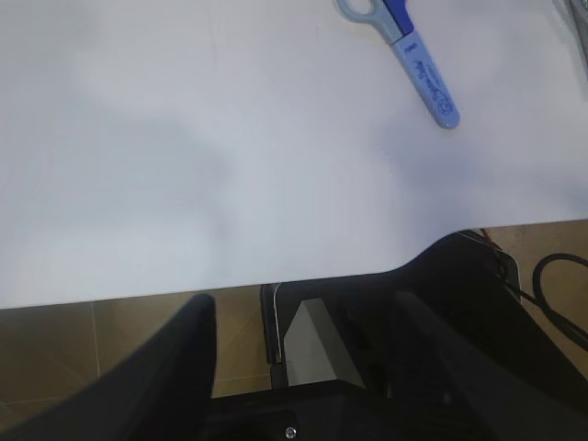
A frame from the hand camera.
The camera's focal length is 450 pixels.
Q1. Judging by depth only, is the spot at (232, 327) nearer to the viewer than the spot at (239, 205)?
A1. no

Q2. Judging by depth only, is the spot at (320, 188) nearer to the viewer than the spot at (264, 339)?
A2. yes

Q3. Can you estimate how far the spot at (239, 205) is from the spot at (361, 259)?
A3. 91 mm

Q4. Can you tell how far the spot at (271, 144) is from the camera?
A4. 298 mm

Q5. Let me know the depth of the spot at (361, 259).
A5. 310 mm

